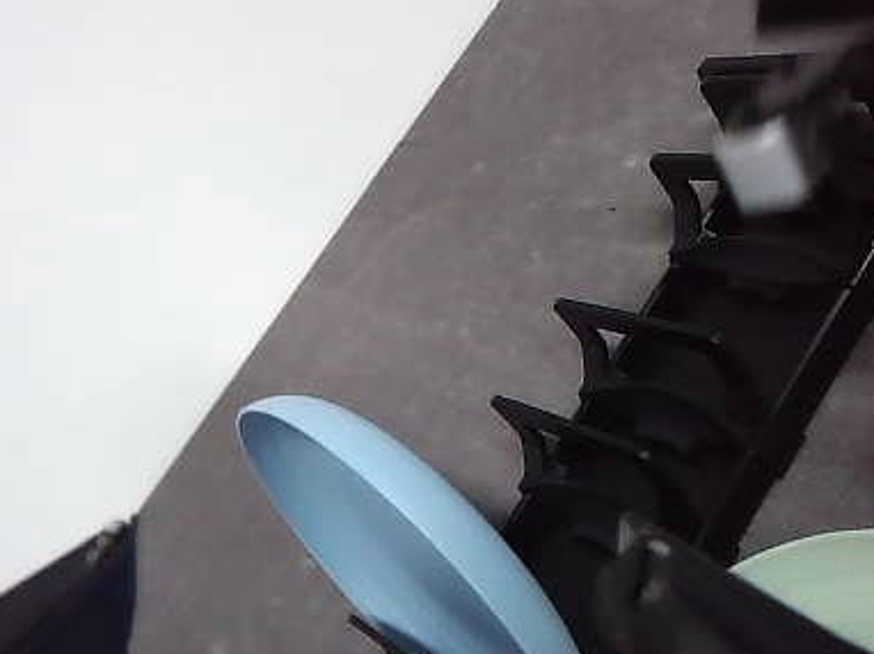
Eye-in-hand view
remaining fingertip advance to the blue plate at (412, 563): 31.9 cm
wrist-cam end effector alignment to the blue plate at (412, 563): right 1.8 cm; down 20.5 cm
